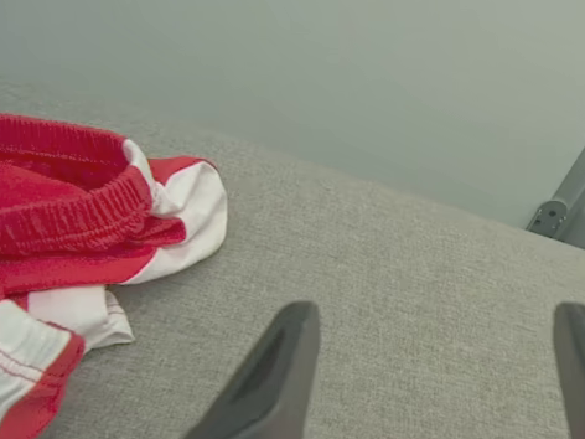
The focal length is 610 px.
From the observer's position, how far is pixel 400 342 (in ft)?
0.930

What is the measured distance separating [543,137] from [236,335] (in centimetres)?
51.0

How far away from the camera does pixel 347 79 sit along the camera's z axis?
66.2 cm

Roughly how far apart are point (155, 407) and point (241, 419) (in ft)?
0.546

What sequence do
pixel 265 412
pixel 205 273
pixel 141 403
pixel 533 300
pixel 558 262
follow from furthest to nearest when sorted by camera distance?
pixel 558 262 → pixel 533 300 → pixel 205 273 → pixel 141 403 → pixel 265 412

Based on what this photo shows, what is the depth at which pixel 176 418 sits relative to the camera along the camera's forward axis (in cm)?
23.3

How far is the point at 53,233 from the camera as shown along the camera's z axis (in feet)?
0.802

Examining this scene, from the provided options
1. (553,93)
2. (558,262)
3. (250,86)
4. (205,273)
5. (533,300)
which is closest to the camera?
(205,273)

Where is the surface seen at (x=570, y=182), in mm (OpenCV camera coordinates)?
(327, -46, 681)

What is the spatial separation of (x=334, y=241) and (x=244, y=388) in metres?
0.250

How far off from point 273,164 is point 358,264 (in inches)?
4.10

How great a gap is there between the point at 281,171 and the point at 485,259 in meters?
0.137

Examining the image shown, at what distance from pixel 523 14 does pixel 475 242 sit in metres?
0.322

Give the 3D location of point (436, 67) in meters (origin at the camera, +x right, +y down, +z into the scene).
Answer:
(0.150, -0.158, 0.633)

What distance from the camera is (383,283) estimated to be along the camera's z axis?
1.034 ft

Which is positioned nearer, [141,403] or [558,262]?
[141,403]

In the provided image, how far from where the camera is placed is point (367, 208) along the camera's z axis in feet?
1.225

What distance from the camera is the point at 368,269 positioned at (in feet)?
1.058

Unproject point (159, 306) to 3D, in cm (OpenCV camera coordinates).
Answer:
(-5.6, 3.8, 27.3)

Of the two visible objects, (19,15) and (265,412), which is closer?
(265,412)

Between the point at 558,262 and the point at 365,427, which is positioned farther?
the point at 558,262

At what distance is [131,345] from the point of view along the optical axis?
10.06 inches

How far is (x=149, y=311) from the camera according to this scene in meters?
0.270
